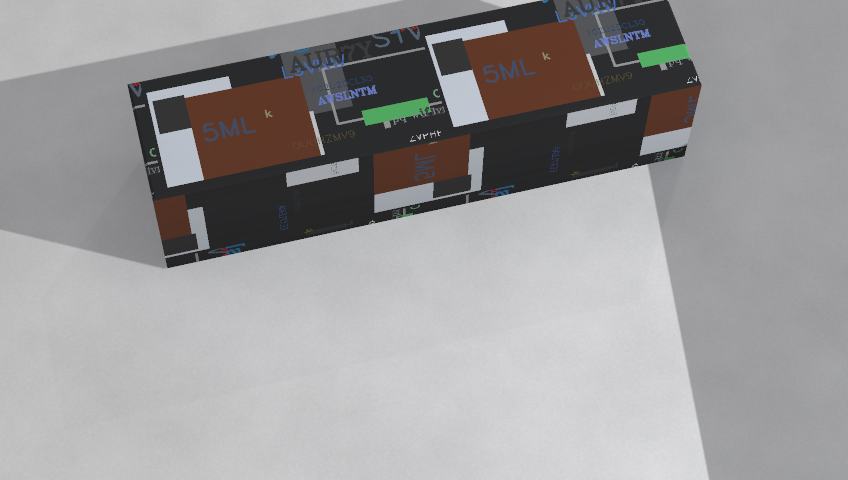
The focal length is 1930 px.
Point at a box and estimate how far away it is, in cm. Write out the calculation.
Location: (411, 122)
Opposite edges: (147, 176), (691, 59)
Size in the image = sqrt((691 - 147)^2 + (176 - 59)^2) = 556 px
Physical size: about 17.4 cm
Depth = focal length * physical size / size in the image = 1930 * 17.4 / 556 = 60.4 cm
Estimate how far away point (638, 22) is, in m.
0.614
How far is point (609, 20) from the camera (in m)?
0.615
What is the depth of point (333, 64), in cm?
60.5
